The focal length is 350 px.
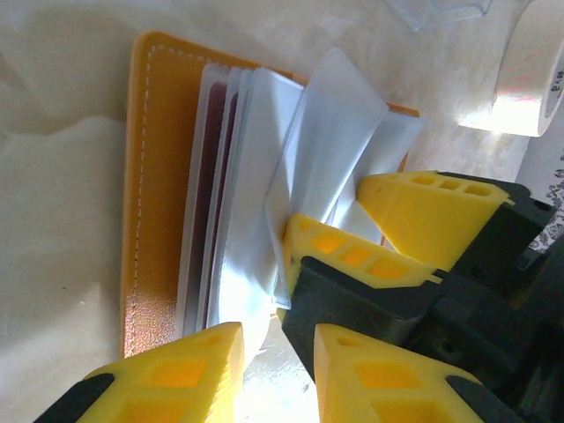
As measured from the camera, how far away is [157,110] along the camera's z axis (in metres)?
0.09

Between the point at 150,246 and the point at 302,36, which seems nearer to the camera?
the point at 150,246

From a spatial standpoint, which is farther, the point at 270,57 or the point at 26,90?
the point at 270,57

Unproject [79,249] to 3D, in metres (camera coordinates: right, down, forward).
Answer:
(-0.052, 0.009, 0.090)

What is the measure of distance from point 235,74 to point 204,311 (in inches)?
3.01

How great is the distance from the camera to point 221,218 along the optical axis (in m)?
0.11

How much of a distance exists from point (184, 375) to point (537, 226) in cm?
12.9

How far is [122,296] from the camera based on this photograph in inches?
3.86

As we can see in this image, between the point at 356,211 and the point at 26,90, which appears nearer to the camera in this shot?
the point at 26,90

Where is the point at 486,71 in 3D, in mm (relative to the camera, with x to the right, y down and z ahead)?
(167, -113, 272)

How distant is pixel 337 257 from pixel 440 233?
0.219ft

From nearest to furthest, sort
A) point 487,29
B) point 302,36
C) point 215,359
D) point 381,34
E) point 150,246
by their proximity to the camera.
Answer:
point 215,359 < point 150,246 < point 302,36 < point 381,34 < point 487,29

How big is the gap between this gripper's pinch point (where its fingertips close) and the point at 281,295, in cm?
2.6

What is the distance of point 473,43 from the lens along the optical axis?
9.32 inches

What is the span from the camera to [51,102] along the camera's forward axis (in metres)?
0.08

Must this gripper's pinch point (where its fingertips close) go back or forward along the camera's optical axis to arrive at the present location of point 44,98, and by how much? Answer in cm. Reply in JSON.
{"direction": "back", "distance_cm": 1.9}

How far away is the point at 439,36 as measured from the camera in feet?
0.65

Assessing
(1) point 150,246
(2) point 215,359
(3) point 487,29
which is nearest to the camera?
(2) point 215,359

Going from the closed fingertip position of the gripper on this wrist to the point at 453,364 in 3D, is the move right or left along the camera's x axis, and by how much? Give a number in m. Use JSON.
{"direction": "right", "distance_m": 0.042}

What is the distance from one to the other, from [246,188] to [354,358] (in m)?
0.06

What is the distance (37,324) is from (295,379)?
0.490 feet

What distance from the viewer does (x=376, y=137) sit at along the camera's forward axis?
0.16 meters

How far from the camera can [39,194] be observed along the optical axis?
8.0 cm

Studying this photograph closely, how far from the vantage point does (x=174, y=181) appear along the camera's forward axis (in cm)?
9.9

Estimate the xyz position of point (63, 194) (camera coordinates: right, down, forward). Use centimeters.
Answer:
(-5.2, -0.5, 8.4)

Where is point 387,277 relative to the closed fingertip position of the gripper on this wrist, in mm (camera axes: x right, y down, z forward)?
(31, -16, 6)

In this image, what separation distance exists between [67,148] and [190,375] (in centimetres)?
5.9
